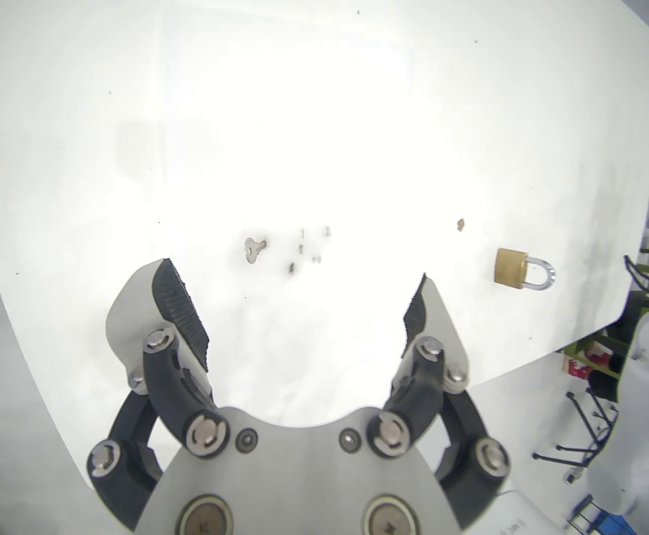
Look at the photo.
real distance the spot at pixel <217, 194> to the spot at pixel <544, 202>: 41 centimeters.
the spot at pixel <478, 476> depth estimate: 6 centimeters.
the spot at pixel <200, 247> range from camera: 18 centimeters.
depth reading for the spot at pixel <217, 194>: 18 centimeters.
